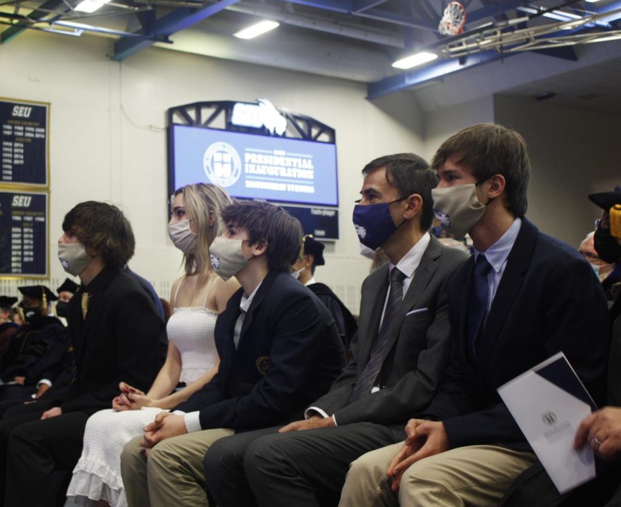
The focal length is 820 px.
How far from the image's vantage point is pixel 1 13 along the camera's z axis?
8375 millimetres

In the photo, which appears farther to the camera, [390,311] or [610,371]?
[390,311]

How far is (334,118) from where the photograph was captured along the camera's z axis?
469 inches

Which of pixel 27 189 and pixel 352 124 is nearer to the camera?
pixel 27 189

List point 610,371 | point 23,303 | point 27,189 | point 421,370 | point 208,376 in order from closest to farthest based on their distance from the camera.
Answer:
point 610,371
point 421,370
point 208,376
point 23,303
point 27,189

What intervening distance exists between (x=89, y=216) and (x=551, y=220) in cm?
944

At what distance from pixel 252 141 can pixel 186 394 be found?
7639 millimetres

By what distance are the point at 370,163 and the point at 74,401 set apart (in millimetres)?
1803

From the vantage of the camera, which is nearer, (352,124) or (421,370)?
(421,370)

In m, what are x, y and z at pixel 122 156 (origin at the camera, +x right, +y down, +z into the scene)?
(-2.29, -1.18, 9.98)

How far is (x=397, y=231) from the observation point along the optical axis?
284 cm

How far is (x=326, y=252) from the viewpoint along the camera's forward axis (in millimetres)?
11383

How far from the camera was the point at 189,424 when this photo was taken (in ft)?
10.2

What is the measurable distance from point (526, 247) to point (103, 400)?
7.24ft

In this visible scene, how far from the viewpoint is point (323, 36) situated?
11523 mm

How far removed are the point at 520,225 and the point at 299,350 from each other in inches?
39.4

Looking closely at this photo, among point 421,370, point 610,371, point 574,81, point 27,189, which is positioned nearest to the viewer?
point 610,371

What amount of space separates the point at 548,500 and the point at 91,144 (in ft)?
28.6

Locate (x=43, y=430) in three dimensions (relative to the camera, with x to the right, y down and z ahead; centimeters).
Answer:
(-116, 77, 357)

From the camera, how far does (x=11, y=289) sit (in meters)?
9.02

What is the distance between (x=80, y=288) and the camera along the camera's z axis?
4133mm

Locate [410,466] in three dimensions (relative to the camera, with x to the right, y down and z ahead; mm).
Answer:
(254, 544, 2092)

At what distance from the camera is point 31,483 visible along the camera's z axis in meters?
3.53
